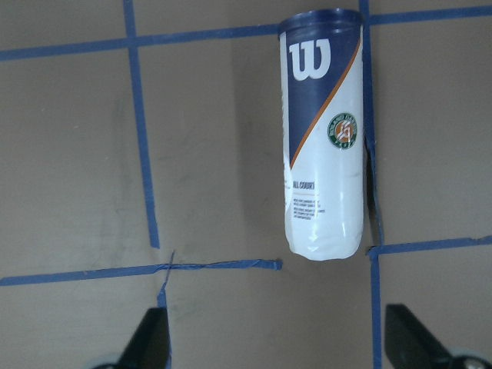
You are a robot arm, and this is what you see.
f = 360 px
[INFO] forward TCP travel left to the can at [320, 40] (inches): 6.0
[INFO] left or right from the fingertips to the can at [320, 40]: right
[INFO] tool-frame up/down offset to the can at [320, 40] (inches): 6.4 up
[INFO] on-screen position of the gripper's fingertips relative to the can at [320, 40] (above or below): below
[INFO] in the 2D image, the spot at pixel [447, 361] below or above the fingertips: below
